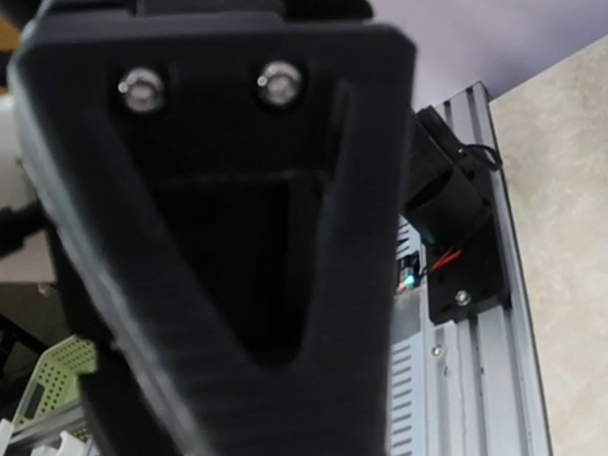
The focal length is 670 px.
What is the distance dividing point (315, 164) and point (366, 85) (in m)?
0.01

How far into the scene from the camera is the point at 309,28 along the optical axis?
99mm

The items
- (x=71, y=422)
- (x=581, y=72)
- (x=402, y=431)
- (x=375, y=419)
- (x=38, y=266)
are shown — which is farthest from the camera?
(x=71, y=422)

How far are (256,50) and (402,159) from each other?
0.087 ft

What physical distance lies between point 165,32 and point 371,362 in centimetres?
5.5

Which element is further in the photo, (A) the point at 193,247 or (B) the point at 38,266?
(B) the point at 38,266

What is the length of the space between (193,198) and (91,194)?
0.079 ft

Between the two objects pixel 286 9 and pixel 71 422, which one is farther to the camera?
pixel 71 422

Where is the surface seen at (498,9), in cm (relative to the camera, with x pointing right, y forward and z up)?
(20.5, 67.3, 23.0)

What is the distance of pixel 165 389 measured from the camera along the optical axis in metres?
0.07

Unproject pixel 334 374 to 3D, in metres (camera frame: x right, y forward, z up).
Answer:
(0.003, 0.071, -0.016)

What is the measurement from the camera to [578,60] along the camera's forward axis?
0.63 meters

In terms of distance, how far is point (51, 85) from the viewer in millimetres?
87

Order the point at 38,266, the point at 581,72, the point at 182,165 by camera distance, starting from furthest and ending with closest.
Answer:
the point at 581,72 > the point at 38,266 > the point at 182,165

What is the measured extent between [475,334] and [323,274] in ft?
1.49

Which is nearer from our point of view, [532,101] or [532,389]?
[532,389]

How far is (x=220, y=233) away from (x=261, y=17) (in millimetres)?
35

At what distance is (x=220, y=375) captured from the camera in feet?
0.23

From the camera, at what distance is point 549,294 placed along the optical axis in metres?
0.48

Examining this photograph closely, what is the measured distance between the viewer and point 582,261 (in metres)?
0.48

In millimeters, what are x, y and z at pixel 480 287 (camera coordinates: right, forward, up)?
(138, 515, -47)

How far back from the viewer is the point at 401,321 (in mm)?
570

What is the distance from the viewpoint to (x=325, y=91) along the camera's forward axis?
0.324ft
